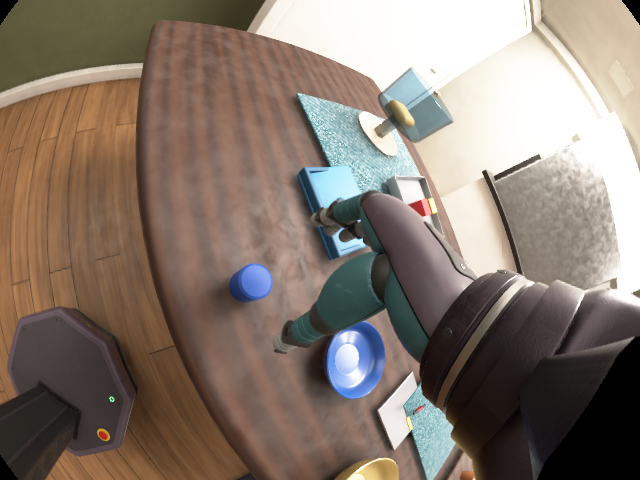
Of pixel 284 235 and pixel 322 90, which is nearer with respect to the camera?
pixel 284 235

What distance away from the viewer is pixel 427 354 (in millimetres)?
65

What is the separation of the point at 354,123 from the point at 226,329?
593 mm

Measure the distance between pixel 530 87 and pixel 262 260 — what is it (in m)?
3.324

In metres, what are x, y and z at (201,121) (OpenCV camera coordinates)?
(-0.205, -0.205, 0.329)

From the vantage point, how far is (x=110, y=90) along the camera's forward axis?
31.80 inches

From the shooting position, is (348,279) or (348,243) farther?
(348,243)

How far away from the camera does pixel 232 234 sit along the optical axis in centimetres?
31.1

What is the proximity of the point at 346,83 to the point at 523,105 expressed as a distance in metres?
2.647

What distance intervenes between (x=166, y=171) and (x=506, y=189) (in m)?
2.383

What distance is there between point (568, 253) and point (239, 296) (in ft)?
8.269

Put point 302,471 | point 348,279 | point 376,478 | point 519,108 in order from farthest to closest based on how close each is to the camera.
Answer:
1. point 519,108
2. point 376,478
3. point 302,471
4. point 348,279

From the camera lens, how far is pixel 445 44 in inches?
43.83

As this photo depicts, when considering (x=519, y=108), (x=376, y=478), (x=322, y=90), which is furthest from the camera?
(x=519, y=108)

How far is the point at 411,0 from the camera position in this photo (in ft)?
2.374

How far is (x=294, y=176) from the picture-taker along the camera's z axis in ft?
1.365

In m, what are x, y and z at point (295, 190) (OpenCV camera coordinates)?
(-0.044, -0.088, 0.407)

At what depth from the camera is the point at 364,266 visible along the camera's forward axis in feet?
0.325

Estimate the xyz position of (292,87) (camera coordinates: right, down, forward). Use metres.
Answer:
(-0.072, -0.398, 0.513)

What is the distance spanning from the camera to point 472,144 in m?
2.287

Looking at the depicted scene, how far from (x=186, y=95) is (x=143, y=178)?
193 mm

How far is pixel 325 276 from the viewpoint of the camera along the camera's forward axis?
1.266ft

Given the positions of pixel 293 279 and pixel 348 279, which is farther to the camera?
pixel 293 279
